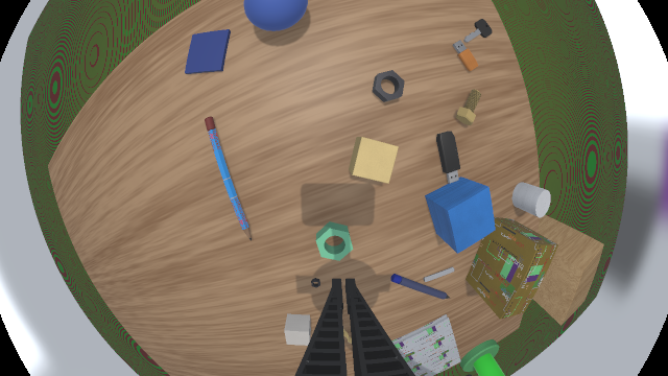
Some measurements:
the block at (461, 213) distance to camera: 0.17 m
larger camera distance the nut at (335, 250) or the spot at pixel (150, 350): The spot at pixel (150, 350)
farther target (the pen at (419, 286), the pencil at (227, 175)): The pen
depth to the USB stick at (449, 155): 0.20 m
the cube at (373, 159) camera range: 0.17 m
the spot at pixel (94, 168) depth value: 0.19 m
